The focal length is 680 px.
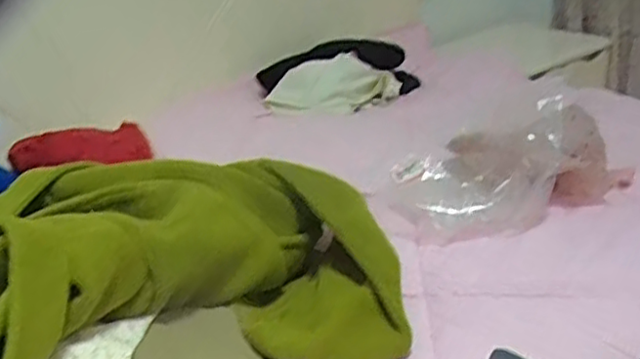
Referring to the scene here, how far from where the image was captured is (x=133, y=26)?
60.68 inches

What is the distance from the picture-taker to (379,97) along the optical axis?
153.3 cm

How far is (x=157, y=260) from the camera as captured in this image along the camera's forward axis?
2.340 feet

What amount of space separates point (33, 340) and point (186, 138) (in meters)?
1.081

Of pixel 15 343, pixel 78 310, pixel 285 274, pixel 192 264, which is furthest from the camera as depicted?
pixel 285 274

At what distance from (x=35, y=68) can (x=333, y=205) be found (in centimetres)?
103.3

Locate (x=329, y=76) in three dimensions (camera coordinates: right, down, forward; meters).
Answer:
(0.022, -0.227, 1.498)

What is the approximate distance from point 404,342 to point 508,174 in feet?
1.018

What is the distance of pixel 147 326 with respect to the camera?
690 mm

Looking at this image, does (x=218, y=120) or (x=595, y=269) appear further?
(x=218, y=120)

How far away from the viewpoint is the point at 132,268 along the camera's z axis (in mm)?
656

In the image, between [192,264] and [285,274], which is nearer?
[192,264]

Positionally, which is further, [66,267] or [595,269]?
[595,269]

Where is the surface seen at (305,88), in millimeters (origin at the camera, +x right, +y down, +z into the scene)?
(-33, -203, 1508)

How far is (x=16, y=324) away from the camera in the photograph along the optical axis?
544mm

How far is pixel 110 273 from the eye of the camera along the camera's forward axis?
632 mm

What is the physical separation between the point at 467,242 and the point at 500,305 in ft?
0.367

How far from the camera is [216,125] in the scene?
1.580 metres

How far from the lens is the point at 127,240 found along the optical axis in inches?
26.05

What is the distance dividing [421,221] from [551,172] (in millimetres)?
189

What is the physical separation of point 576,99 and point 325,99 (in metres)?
0.512

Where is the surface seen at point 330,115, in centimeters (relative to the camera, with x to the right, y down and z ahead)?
(2.4, -14.1, 149.7)

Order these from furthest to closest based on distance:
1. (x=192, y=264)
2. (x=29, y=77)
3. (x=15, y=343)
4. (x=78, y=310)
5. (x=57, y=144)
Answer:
(x=29, y=77) > (x=57, y=144) > (x=192, y=264) > (x=78, y=310) > (x=15, y=343)
